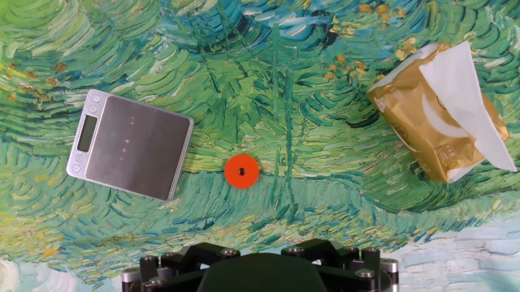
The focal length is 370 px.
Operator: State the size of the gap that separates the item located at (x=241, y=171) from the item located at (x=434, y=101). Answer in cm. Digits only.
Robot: 14.7
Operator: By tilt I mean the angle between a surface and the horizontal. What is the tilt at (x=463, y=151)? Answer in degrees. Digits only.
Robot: 28
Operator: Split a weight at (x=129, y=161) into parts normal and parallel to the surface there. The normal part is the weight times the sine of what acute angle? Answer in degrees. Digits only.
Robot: 89
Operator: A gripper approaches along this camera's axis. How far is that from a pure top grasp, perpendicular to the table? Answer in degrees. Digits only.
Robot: 1
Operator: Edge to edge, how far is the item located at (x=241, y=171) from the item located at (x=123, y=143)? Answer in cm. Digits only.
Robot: 4.8
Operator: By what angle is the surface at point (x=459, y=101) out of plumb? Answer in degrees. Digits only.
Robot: 9
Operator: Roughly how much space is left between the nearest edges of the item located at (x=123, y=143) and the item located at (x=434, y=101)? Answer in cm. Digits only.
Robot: 20.2
